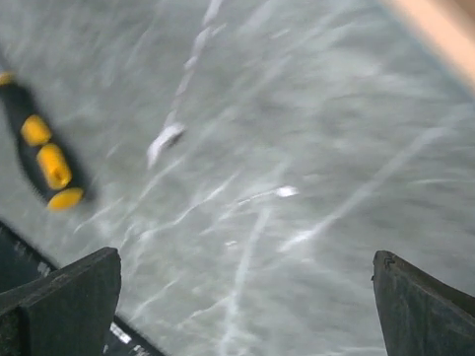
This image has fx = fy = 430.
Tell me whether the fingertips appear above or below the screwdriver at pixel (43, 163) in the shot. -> Below.
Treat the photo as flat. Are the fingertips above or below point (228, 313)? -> Above.
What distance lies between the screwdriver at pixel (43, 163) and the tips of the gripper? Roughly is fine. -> Around 0.18 m.
